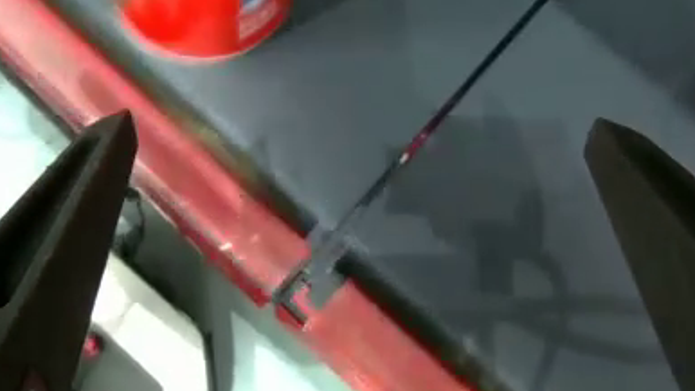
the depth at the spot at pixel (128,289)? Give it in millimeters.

1002 millimetres

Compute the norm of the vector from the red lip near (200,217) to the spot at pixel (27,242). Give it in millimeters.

129 millimetres

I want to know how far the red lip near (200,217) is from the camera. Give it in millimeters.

216 millimetres

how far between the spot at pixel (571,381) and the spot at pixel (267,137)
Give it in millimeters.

136 millimetres

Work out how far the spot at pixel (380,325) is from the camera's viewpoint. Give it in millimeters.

211 millimetres

